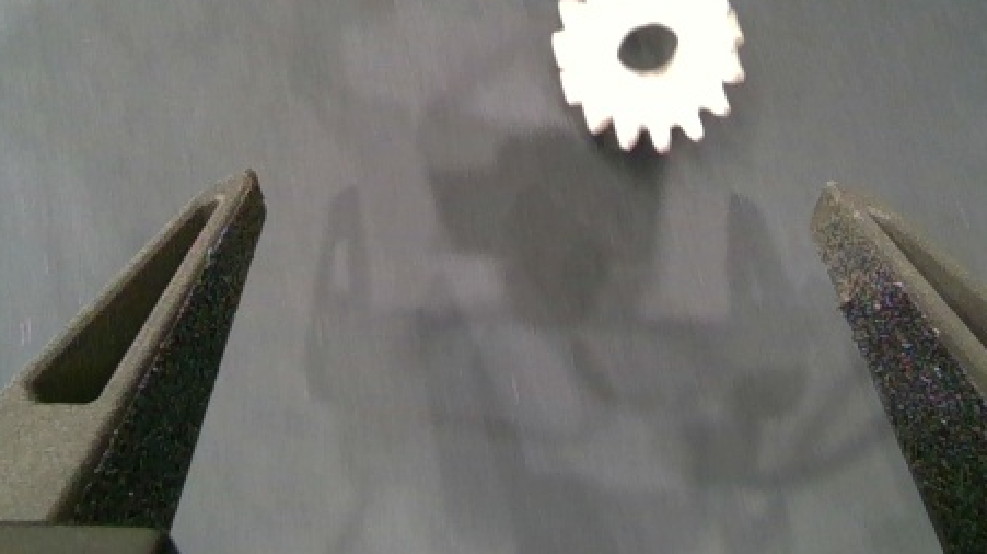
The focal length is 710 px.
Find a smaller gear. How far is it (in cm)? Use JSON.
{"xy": [646, 42], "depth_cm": 17.1}
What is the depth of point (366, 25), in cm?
18.8
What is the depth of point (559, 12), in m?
0.19
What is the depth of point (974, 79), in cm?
18.5
